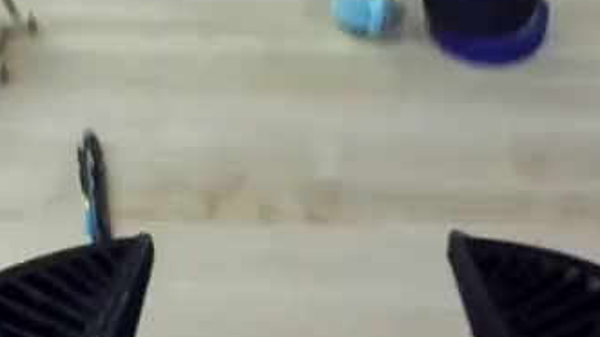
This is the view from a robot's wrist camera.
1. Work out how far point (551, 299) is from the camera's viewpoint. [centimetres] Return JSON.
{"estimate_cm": 14.4}
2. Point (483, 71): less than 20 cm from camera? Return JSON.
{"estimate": false}
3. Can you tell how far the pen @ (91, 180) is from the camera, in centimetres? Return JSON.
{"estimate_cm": 47.5}
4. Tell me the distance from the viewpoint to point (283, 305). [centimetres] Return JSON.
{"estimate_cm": 41.6}
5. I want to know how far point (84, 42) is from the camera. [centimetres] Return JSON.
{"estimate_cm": 59.1}
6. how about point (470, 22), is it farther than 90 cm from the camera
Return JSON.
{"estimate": false}
